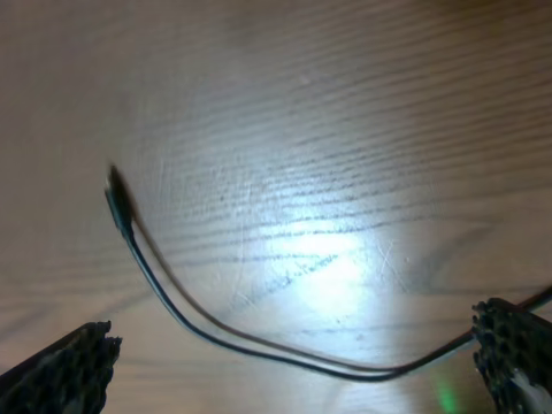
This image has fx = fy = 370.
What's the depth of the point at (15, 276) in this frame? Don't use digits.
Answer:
Twenty-four centimetres.
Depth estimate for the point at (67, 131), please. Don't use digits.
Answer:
Nineteen centimetres.
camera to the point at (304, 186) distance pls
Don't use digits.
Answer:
Twenty centimetres.
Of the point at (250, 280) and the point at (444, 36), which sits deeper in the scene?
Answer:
The point at (250, 280).
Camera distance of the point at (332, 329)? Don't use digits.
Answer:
Twenty-five centimetres.
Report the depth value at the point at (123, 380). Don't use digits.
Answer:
Twenty-nine centimetres.
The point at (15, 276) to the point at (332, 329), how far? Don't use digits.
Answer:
Twenty-one centimetres.
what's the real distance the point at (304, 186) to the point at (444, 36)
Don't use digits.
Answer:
Nine centimetres.
